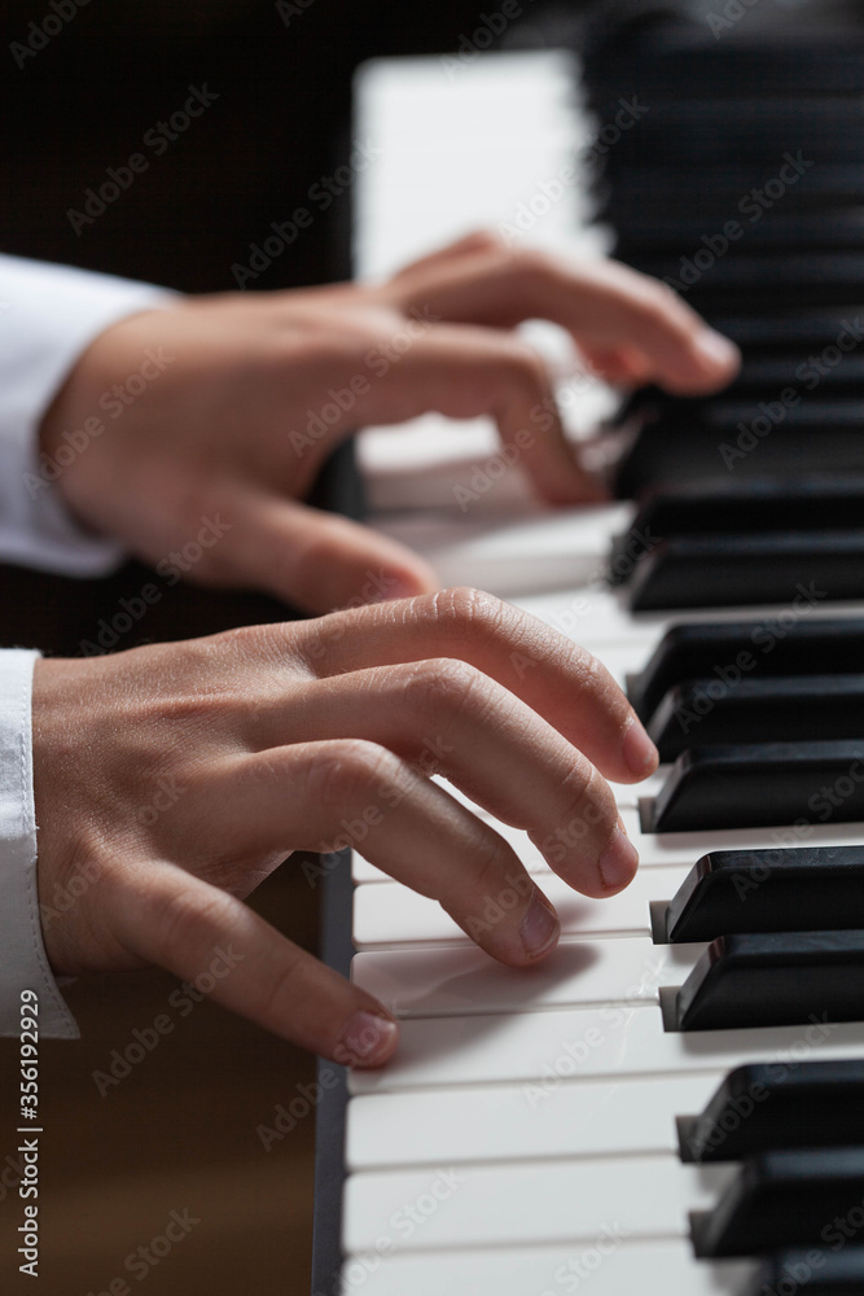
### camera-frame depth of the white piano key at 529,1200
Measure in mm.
270 millimetres

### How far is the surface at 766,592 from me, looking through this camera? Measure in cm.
36.4 centimetres

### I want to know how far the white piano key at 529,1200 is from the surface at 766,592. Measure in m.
0.135 metres

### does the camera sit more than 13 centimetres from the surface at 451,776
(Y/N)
Y

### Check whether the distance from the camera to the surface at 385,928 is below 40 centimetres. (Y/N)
Y

